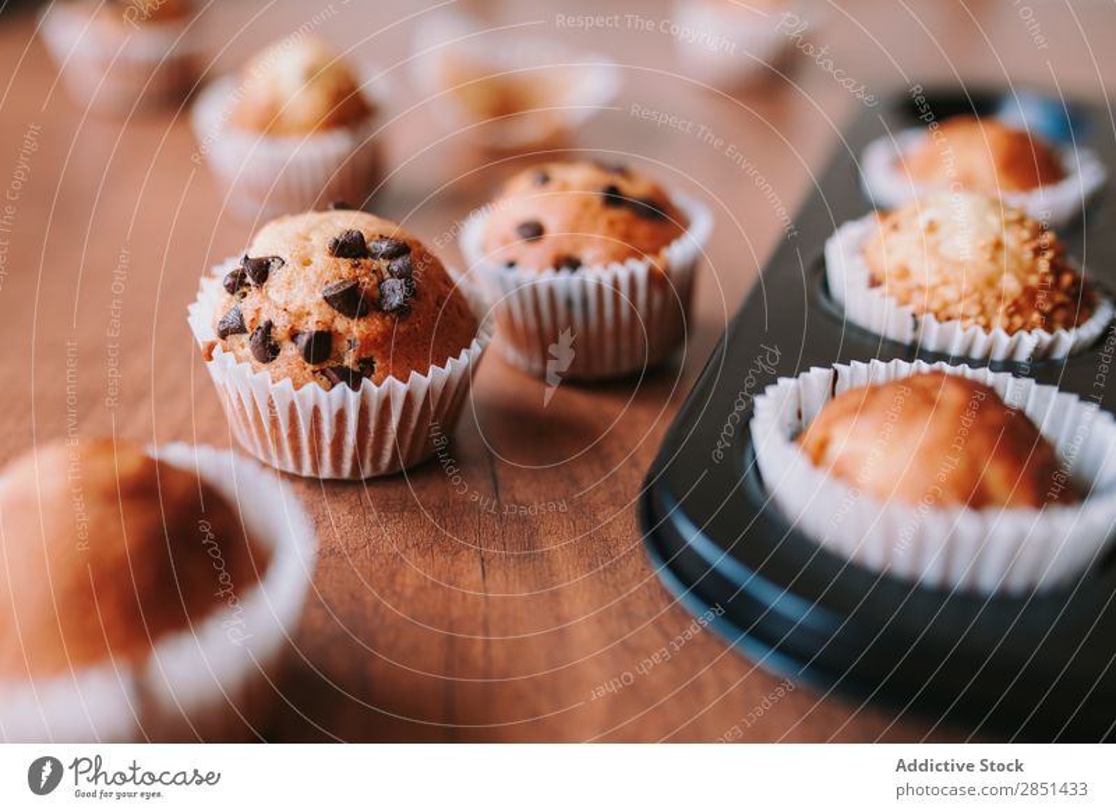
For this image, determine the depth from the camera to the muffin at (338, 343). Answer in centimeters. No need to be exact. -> From the viewpoint of this photo, the muffin at (338, 343) is 36 centimeters away.
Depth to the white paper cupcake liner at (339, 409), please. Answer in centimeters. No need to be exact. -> Relative to the camera, the white paper cupcake liner at (339, 409) sits at a depth of 36 centimeters.
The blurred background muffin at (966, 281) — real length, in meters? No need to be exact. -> The real-world length of the blurred background muffin at (966, 281) comes to approximately 0.07 meters.
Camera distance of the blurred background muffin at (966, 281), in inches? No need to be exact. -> The blurred background muffin at (966, 281) lies at roughly 15 inches from the camera.
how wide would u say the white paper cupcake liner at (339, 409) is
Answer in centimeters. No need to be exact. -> Width-wise, the white paper cupcake liner at (339, 409) comes in at 6 centimeters.
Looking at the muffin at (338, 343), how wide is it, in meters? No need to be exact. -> The true width of the muffin at (338, 343) is 0.07 meters.
